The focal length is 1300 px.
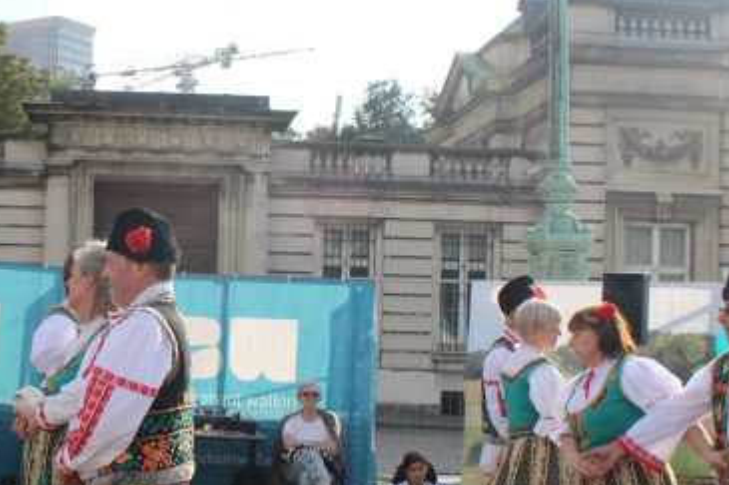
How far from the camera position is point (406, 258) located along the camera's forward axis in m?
27.9

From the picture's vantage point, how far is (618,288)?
11642 mm

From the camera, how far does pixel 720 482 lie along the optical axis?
247 inches

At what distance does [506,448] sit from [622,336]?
1.08 metres

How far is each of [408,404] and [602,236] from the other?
218 inches

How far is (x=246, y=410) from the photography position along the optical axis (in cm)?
1227

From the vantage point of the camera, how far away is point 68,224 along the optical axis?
83.9ft

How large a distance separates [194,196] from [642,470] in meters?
20.9

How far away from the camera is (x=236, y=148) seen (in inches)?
1040

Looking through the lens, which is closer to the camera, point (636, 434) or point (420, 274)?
point (636, 434)

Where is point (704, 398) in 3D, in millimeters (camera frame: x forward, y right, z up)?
(6377, 1574, -738)

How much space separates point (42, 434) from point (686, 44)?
25.9 meters

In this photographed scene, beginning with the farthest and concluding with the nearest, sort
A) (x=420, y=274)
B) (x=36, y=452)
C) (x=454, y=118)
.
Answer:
1. (x=454, y=118)
2. (x=420, y=274)
3. (x=36, y=452)

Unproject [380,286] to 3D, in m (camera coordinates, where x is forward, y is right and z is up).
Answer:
(27.95, 0.31, -0.94)

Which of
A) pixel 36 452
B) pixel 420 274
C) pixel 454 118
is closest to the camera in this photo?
pixel 36 452

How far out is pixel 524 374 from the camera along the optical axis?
24.4ft

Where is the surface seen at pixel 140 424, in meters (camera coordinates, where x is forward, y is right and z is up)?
(4.42, -0.77, -0.63)

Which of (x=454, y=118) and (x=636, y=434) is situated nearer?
(x=636, y=434)

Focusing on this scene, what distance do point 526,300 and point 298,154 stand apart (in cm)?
1943

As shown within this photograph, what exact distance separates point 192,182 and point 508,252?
686cm

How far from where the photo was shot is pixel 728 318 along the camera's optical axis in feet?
20.6

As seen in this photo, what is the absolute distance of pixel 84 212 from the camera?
25.6 meters

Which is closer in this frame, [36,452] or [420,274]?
[36,452]
